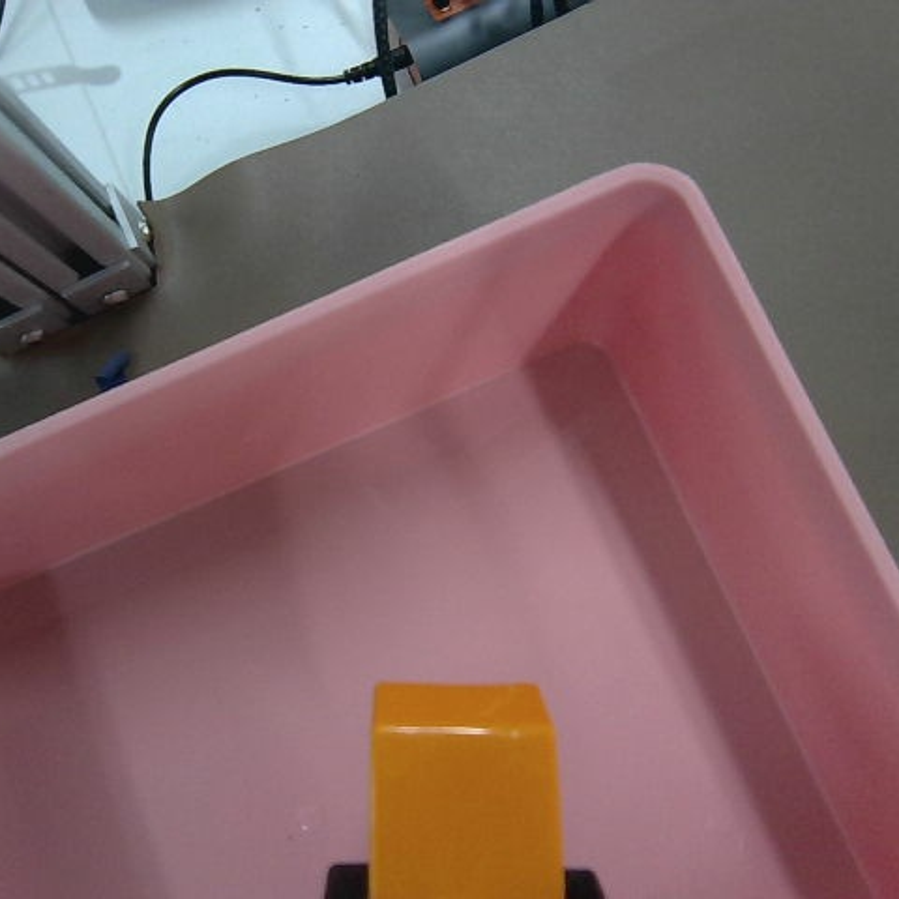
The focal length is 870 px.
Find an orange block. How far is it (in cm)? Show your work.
Position in the image: (467, 791)
Endpoints: (373, 791), (557, 791)
Apparent span = 557 - 373 = 184 px
Physical span ≈ 2.4 cm
Distance from the camera = focal length · physical span / apparent span = 870 · 2.4 / 184 = 11.3 cm
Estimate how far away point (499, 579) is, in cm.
28.6
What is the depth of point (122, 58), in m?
0.460
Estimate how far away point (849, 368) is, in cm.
28.7
